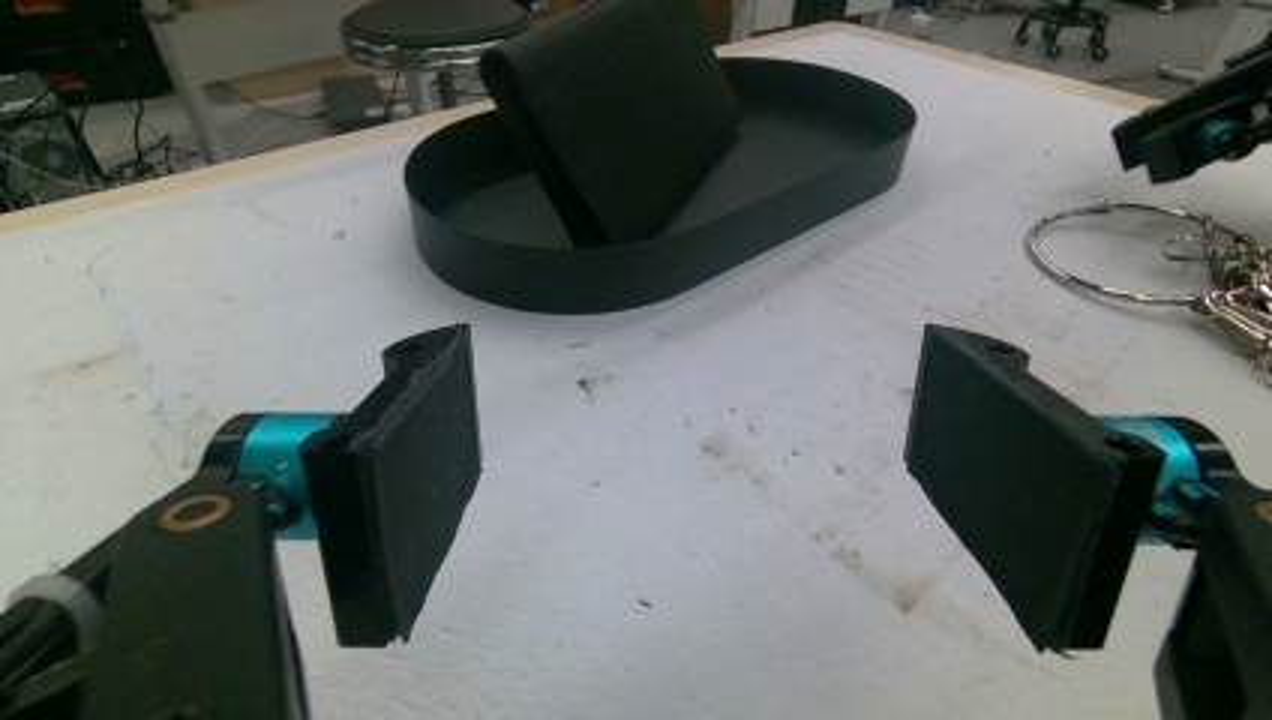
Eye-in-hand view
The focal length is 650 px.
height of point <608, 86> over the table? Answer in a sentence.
Its height is 0.06 m.
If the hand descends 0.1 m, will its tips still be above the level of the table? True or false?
false
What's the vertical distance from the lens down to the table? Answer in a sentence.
It's 0.15 m up.
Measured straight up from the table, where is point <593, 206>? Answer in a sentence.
Its height is 0.03 m.
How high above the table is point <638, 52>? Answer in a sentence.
It's 0.07 m up.
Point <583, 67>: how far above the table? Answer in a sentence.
Its height is 0.07 m.
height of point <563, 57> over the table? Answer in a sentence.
Its height is 0.08 m.
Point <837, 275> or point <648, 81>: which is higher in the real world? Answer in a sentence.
It's point <648, 81>.
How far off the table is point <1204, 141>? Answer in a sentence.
Its height is 0.05 m.
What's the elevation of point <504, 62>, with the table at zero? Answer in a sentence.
Its height is 0.08 m.
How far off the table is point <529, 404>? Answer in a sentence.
It's 0.00 m up.
